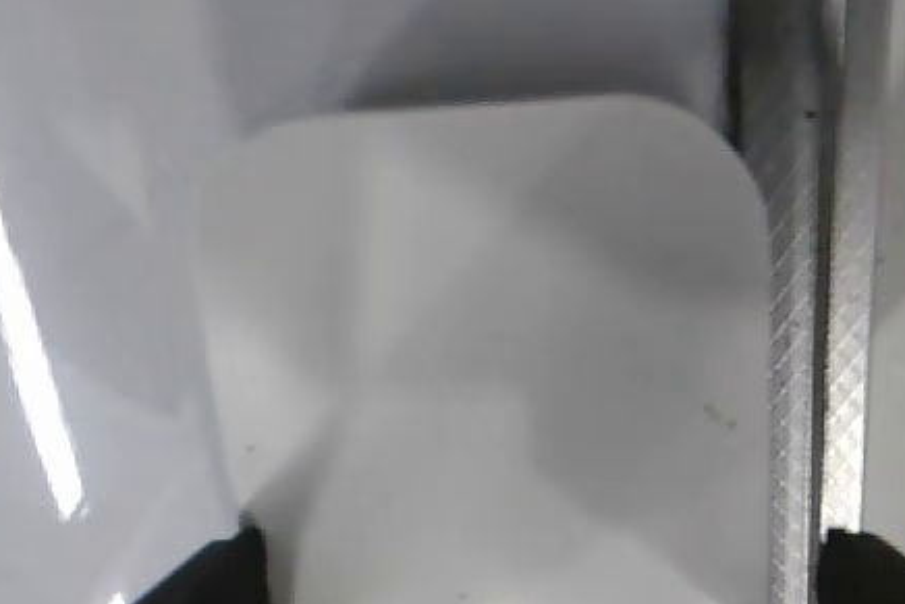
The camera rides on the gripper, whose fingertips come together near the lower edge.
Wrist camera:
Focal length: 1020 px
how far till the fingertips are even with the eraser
0.8 centimetres

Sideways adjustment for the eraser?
left 0.4 centimetres

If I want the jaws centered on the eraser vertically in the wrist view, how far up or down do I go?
up 1.6 centimetres

